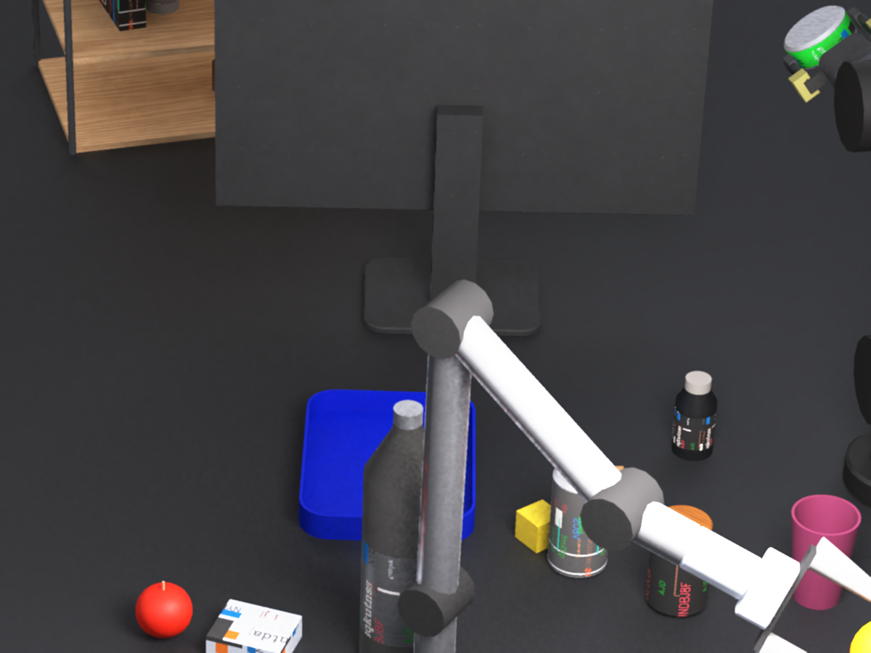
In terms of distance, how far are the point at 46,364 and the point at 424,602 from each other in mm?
801

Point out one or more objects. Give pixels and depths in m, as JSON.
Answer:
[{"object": "cup", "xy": [809, 530], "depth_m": 3.308}]

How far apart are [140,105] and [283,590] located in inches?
43.59

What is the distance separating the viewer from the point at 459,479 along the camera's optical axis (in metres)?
3.05

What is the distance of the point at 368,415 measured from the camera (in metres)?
3.66

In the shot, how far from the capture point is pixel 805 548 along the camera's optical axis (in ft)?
10.91

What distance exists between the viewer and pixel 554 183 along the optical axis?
12.444 feet

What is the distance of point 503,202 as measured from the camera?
12.488 feet

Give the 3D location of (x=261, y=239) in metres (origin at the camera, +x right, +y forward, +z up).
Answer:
(-0.225, 3.996, 0.113)

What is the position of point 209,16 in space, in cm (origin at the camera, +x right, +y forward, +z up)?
(-30.8, 421.4, 42.3)

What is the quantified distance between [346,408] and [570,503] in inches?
16.16

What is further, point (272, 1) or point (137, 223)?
point (137, 223)

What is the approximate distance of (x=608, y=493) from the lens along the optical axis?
2.84 metres

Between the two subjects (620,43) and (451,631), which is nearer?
(451,631)

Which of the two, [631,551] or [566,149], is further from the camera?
[566,149]

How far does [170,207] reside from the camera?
4056 millimetres

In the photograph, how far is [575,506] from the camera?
10.987ft

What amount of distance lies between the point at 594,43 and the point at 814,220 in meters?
0.54
